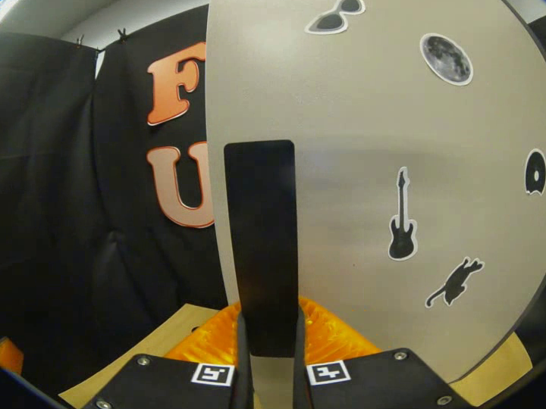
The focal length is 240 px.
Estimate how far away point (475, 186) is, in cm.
13.2
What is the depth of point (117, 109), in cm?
64.7
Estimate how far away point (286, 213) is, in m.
0.117
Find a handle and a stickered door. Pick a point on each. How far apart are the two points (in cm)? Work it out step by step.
Handle: pixel (260, 237), depth ~ 12.0 cm
Stickered door: pixel (425, 130), depth ~ 13.5 cm
Gap in the image plane ~ 13.2 cm
Depth gap = 13.5 - 12.0 = 1.5 cm
Straight-line distance = sqrt(gap in the image plane**2 + depth gap**2) = sqrt(13.2**2 + 1.5**2) = 13.3 cm
